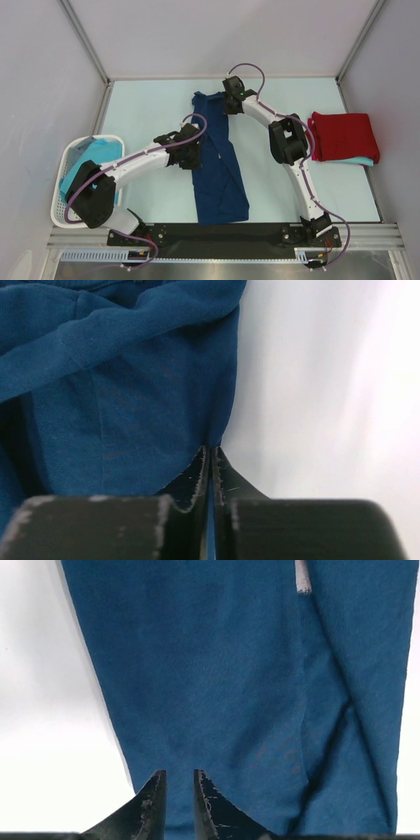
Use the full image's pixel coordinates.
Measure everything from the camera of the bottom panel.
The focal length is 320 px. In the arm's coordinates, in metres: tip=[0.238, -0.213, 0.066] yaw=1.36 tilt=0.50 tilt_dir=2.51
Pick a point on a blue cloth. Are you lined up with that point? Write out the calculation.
Blue cloth: at (229, 661)
Going straight down, the gripper lands at: (156, 734)
Offset right in the image ≈ 0.044 m
Offset up in the image ≈ 0.042 m
Image right, in the arm's axes = (cos(yaw), sin(yaw)) = (cos(1.36), sin(1.36)) = (0.209, 0.978)
Image up, in the arm's axes = (-sin(yaw), cos(yaw)) = (-0.978, 0.209)
Move = offset right * image right + offset up * image up = 0.044 * (0.209, 0.978) + 0.042 * (-0.978, 0.209) = (-0.032, 0.052) m
New position = tip + move = (0.238, -0.213) + (-0.032, 0.052) = (0.206, -0.161) m
Distance to move = sqrt((-0.032)^2 + 0.052^2) = 0.061 m
Lined up (within 0.02 m)? 0.061 >= 0.02, so no
